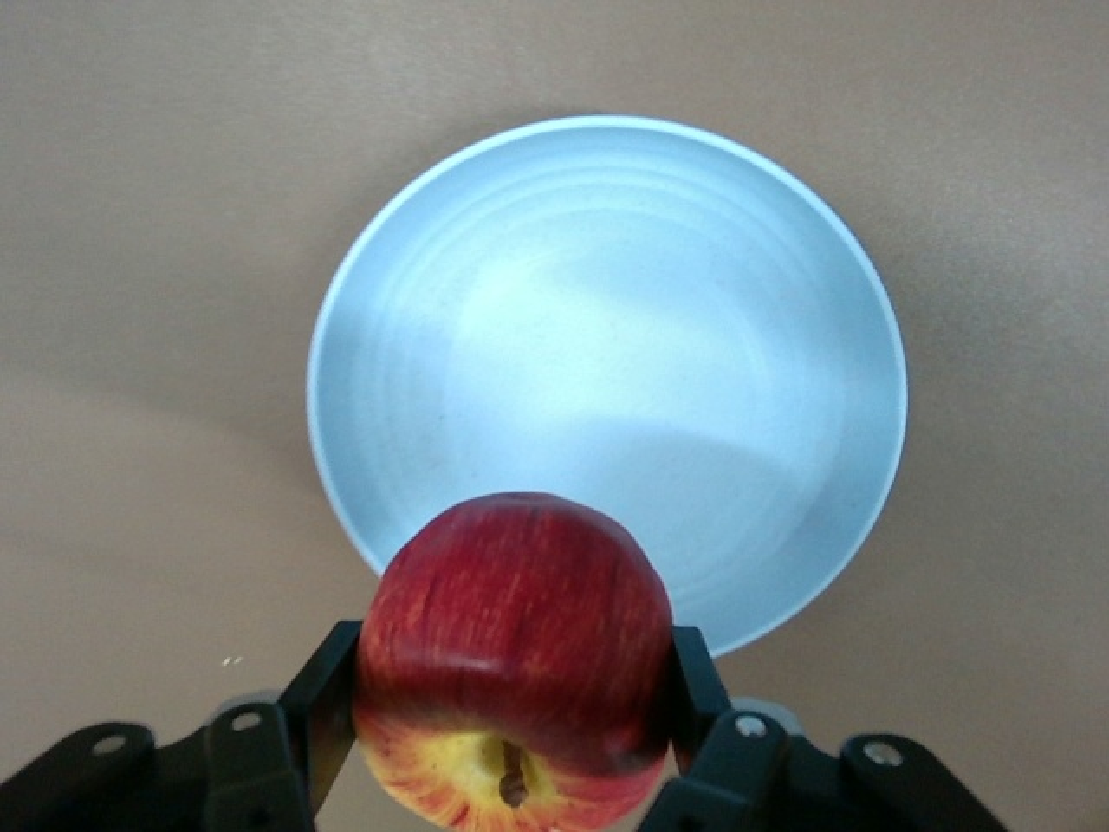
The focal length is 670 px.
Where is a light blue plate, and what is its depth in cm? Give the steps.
Location: (610, 312)
Endpoints: (326, 299), (902, 439)
Size in pixels = √((902 - 326)² + (439 - 299)²) = 593 px
Actual size ≈ 19.2 cm
Distance = focal length · actual size / size in pixels = 670 · 19.2 / 593 = 21.7 cm
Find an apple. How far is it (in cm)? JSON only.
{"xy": [513, 663], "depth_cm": 11.7}
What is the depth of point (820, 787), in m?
0.10
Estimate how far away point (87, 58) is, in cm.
21.9
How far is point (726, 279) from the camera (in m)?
0.22
